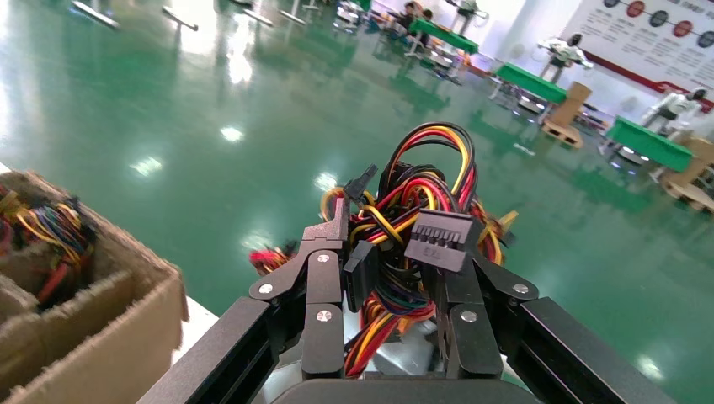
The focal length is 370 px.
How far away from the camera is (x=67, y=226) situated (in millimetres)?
387

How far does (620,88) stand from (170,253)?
7092 millimetres

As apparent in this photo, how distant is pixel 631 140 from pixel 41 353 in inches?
260.34

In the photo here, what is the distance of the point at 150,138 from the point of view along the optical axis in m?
2.01

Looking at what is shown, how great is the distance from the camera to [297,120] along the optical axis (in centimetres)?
272.4

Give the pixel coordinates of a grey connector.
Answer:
[442,240]

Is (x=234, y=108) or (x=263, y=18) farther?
(x=263, y=18)

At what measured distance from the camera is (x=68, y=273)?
41.2 cm

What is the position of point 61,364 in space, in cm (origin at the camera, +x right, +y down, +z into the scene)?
(-24.3, 12.9, 29.6)

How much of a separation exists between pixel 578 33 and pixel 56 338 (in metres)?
7.23

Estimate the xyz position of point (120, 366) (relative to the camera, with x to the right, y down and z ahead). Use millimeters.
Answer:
(-242, 163, 368)

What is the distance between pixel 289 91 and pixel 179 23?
1431 millimetres

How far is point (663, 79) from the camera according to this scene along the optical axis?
5676mm

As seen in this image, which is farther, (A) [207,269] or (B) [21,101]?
(B) [21,101]

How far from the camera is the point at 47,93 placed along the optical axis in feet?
6.61

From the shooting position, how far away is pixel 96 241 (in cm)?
42.3

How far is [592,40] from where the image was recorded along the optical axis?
578.4 cm

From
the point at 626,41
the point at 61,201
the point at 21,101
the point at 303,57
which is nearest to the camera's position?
the point at 61,201
